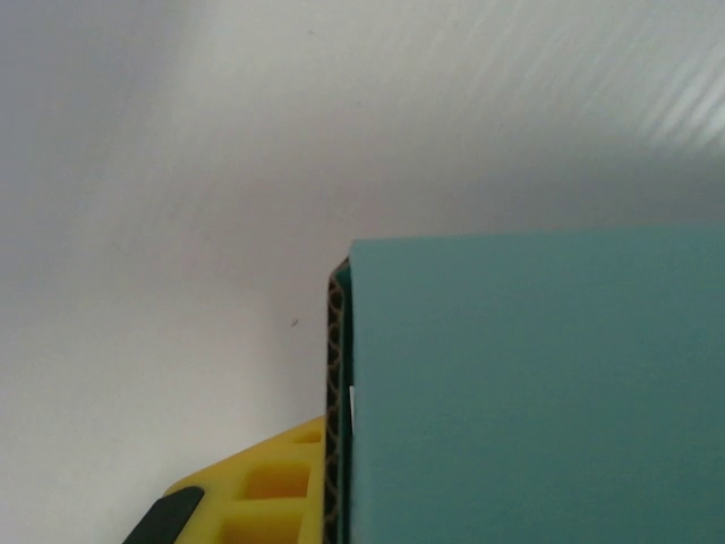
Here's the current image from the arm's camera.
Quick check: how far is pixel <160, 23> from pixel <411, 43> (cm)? 5.9
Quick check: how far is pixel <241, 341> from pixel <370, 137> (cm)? 6.9
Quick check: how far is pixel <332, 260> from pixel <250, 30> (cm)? 5.9
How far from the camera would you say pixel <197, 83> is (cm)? 10.8
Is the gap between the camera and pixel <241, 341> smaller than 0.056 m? No.
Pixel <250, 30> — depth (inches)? 4.0
